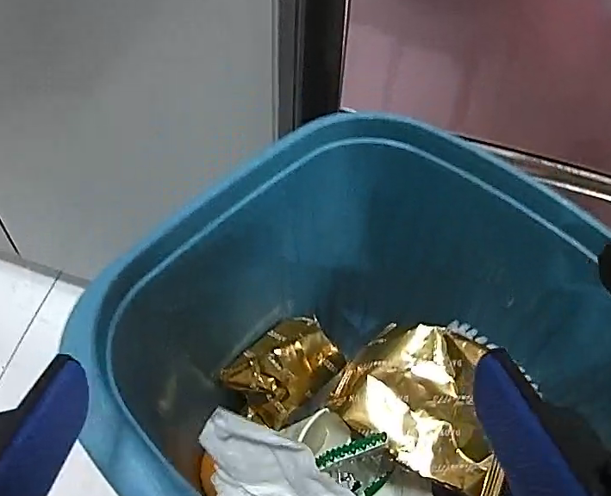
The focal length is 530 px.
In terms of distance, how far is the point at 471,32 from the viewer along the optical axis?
481 mm

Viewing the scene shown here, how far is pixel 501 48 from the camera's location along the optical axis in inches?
19.04

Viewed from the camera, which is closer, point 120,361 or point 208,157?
point 120,361

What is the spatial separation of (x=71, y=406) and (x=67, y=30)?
23.46 inches

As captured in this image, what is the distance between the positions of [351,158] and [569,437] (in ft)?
0.707

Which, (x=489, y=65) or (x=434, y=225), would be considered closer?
(x=434, y=225)

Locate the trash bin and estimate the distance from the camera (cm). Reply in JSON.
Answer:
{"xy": [360, 209], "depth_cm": 29.7}

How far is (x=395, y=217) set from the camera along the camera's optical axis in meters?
0.288

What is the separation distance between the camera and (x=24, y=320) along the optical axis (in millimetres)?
993

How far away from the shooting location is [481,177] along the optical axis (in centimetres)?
25.0

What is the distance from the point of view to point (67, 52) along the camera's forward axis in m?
0.590

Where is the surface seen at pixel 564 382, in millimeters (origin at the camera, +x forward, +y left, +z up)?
(262, -143, -75)

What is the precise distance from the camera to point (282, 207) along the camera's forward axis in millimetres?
272

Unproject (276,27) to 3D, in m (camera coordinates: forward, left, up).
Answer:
(0.521, 0.029, 0.229)

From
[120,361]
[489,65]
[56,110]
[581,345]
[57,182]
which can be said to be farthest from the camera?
[57,182]

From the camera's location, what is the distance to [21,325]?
0.987m

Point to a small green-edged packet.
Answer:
(352, 450)

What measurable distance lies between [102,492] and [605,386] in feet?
2.728

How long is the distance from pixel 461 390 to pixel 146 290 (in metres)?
0.178
